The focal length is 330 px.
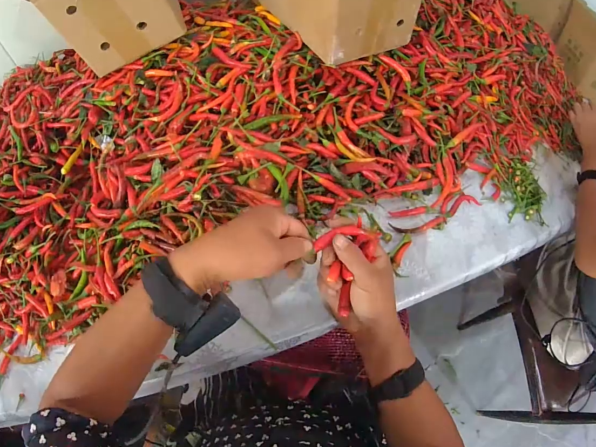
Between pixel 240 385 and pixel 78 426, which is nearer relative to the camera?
pixel 78 426

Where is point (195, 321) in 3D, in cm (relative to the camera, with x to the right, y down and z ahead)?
(-9.2, 8.8, 28.0)

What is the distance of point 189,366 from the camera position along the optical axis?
12.66 inches

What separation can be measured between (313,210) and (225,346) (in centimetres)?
19.3

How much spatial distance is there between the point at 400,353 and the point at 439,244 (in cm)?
16.3

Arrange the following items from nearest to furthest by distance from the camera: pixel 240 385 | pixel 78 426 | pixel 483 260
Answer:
pixel 78 426, pixel 483 260, pixel 240 385

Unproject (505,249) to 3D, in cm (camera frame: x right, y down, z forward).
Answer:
(30.4, 2.4, 41.4)

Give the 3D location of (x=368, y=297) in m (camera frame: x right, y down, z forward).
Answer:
(0.069, 0.069, 0.311)

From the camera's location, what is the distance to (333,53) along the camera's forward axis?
15.71 inches

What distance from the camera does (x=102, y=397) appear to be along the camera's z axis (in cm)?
21.5

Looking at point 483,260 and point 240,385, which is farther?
point 240,385

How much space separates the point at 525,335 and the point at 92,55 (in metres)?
1.080

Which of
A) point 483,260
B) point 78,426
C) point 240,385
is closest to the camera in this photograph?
point 78,426

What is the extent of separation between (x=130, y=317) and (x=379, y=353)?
0.794 ft

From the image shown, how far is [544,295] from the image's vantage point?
2.140 ft

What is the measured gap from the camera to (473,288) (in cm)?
116.7

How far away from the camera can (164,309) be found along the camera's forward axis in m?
0.248

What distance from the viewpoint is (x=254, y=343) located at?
341 mm

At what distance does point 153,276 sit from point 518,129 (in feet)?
2.046

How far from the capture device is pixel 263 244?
0.277m

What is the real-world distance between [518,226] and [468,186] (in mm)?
103

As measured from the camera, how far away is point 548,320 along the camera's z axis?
2.107 feet

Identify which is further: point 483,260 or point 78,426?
point 483,260
